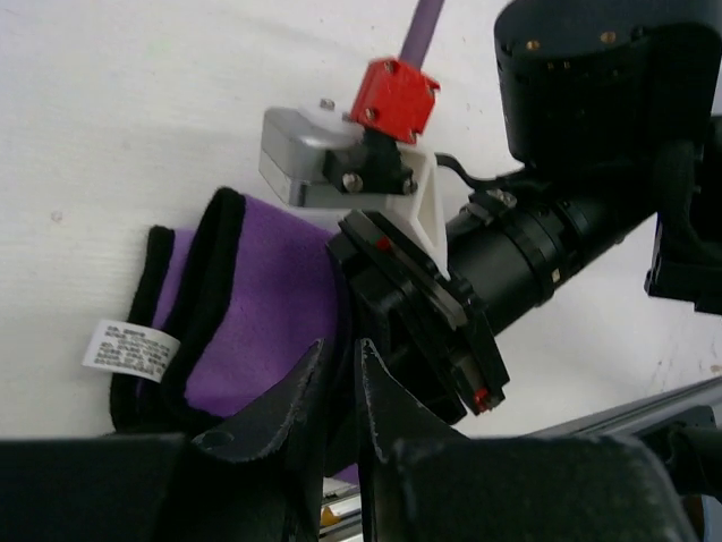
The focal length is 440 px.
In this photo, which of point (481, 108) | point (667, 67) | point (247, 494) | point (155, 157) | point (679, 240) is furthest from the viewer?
point (481, 108)

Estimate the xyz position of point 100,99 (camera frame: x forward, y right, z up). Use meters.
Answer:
(0.213, -0.125, 0.083)

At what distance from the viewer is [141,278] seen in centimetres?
20.9

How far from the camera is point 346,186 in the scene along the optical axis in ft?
0.42

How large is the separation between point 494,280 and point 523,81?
7.6 centimetres

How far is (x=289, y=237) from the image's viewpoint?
22.9 centimetres

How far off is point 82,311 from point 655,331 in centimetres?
52.0

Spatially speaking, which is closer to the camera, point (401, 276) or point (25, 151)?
point (401, 276)

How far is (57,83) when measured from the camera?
0.20m

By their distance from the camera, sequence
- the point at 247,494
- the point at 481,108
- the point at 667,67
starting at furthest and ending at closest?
the point at 481,108 > the point at 667,67 > the point at 247,494

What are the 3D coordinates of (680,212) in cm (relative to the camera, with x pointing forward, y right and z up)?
(16.2, 12.0, 2.2)

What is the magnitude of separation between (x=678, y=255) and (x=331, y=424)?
16.5cm

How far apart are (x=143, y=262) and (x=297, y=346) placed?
0.277ft

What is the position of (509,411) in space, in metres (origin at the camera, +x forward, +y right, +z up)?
(0.326, 0.111, -0.105)

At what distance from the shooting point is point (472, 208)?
19.6 cm

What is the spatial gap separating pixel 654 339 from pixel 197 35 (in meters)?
0.50

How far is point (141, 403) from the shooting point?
0.19 metres

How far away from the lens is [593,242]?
0.19 metres

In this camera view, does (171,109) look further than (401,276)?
Yes

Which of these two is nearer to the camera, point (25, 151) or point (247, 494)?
point (247, 494)

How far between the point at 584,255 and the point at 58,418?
233mm

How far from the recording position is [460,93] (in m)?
0.36

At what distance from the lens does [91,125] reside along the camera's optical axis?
0.21m
